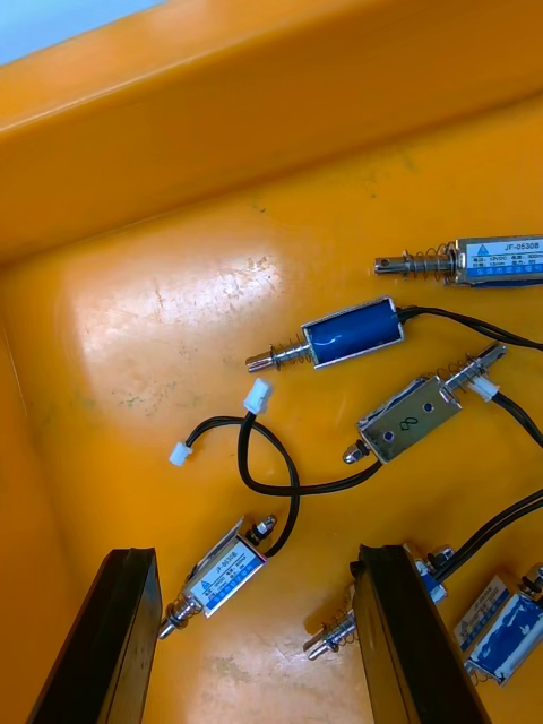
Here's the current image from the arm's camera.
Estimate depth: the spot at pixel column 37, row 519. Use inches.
Somewhere near 6.5 inches.
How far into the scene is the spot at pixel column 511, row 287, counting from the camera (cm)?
It's 14.5 centimeters away.
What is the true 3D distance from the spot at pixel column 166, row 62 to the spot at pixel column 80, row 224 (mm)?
They're about 76 millimeters apart.
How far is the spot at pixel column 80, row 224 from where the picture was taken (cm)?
I'd estimate 15.3 centimeters.
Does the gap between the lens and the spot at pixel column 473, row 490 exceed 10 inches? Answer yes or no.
No
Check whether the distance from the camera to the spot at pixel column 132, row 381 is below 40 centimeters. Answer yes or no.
Yes
